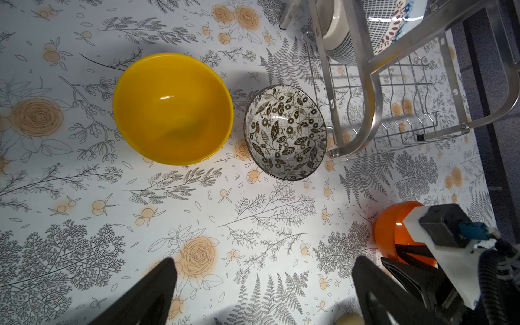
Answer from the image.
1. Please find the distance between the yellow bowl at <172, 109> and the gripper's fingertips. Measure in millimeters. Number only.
203
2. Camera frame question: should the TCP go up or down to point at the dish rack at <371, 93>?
up
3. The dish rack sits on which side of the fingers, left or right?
right
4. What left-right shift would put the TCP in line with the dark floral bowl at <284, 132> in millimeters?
right 33
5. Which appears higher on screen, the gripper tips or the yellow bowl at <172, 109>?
the yellow bowl at <172, 109>
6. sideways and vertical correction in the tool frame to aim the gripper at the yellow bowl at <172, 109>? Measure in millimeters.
left 111 and up 40
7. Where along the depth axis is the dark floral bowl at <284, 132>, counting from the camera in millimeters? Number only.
283
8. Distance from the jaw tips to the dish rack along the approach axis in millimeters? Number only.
123
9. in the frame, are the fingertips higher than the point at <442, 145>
no
